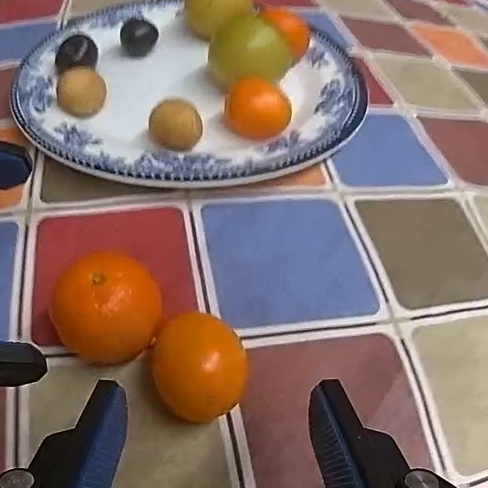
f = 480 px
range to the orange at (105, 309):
6 inches
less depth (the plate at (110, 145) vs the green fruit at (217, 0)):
the plate
